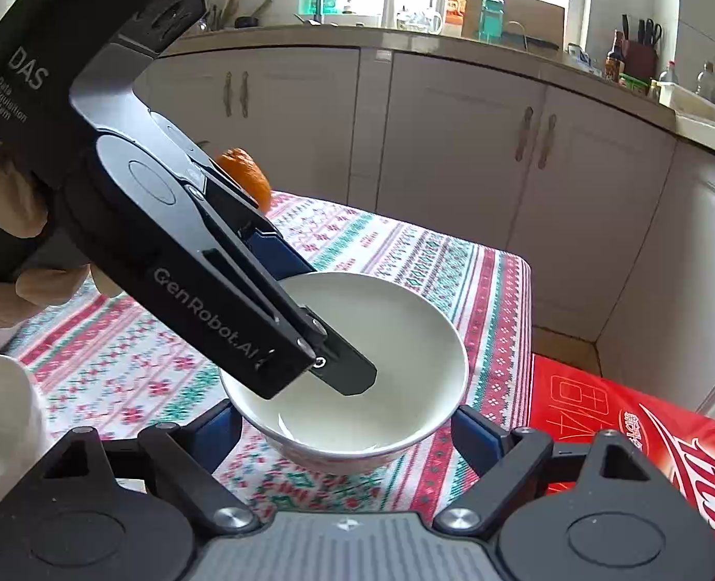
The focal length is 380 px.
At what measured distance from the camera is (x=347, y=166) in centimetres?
102.4

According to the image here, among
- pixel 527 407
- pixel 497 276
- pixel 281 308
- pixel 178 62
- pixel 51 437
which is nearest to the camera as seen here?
pixel 281 308

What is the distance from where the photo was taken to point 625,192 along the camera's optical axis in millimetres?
784

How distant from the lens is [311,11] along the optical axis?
1209 millimetres

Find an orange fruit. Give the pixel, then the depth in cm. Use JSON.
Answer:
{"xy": [244, 172], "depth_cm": 38.3}

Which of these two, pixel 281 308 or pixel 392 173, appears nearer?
pixel 281 308

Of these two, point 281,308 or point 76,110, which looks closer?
point 76,110

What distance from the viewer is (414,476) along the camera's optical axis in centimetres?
19.9

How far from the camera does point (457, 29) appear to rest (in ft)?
3.53

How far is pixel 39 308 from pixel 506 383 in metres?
0.29

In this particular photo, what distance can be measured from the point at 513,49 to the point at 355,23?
755mm

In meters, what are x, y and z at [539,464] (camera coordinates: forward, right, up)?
(0.078, 0.044, -0.040)

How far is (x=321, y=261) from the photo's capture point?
0.39 m

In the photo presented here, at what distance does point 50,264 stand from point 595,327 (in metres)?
1.22

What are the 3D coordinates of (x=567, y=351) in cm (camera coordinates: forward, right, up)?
(101.6, 62.6, -17.1)

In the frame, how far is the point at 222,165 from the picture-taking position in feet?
1.24

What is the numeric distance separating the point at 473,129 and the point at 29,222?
0.95 meters

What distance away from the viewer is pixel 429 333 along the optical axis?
178 millimetres
